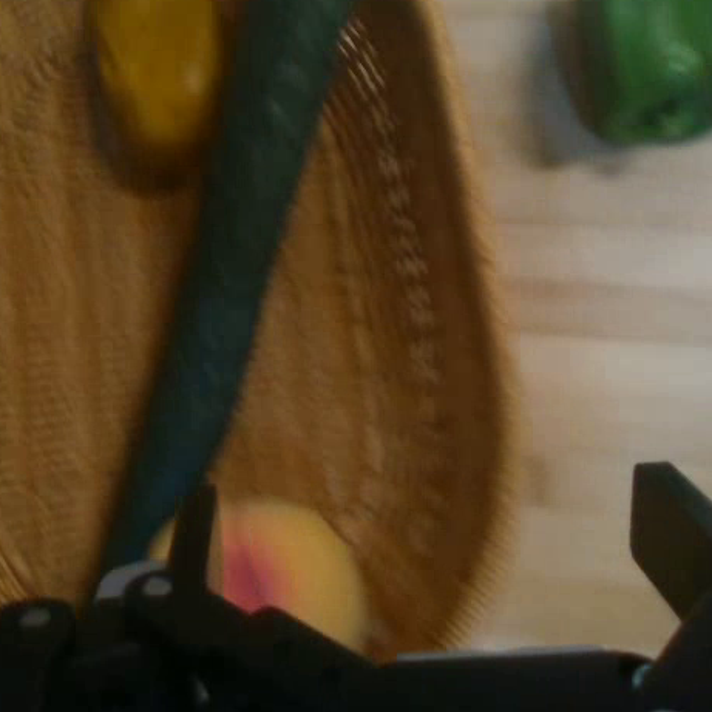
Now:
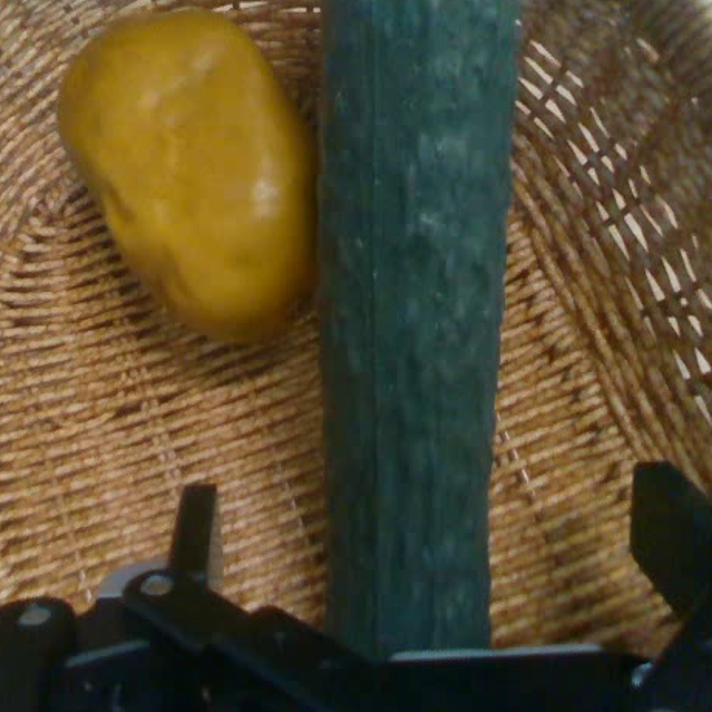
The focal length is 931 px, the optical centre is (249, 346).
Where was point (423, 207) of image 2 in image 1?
[275, 101]
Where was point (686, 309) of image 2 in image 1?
[402, 209]
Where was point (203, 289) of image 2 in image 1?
[147, 124]
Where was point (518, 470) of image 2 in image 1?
[296, 284]
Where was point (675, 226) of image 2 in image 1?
[407, 161]
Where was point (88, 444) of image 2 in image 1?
[47, 211]
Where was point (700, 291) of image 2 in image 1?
[409, 198]
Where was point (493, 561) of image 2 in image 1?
[268, 329]
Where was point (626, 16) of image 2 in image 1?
[407, 40]
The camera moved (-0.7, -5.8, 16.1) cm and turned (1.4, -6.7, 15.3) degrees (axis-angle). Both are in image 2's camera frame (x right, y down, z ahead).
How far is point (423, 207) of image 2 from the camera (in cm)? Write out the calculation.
Same point in image 1: (275, 101)
Lens distortion: small
Without the rotation = (275, 101) rotated by (-1.4, 6.7, -15.3) degrees = (320, 111)
Disparity in x = 320 - 423 = -103 px
Pixels from centre = 320 - 249 = 71 px
Depth = (focal length * move right - pixels from centre * move ahead) / disparity = (931 * (-0.7) - 71 * 16.1) / (-103) = (-651.7 - 1143.1) / (-103) = -1794.8 / (-103) = 17.4 cm
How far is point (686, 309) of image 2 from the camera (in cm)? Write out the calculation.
Same point in image 1: (402, 209)
Lens distortion: small
Without the rotation = (402, 209) rotated by (-1.4, 6.7, -15.3) degrees = (474, 178)
Disparity in x = 474 - 686 = -212 px
Pixels from centre = 474 - 249 = 225 px
Depth = (focal length * move right - pixels from centre * move ahead) / disparity = (931 * (-0.7) - 225 * 16.1) / (-212) = (-651.7 - 3622.5) / (-212) = -4274.2 / (-212) = 20.2 cm
